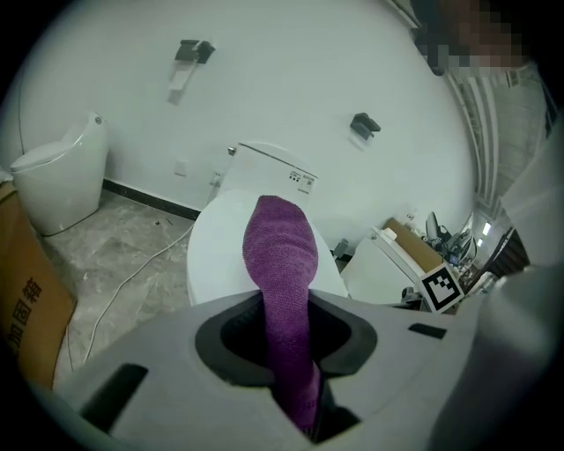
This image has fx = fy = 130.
Q1. The purple cloth at x=280, y=256 — depth?
A1. Approximately 10.0 cm.

Q2. How far back from the lens is the point at x=304, y=286?
A2. Approximately 9.3 cm.

Q3. Tell me: the point at x=206, y=181 or the point at x=280, y=286, which is nearer the camera?
A3. The point at x=280, y=286.

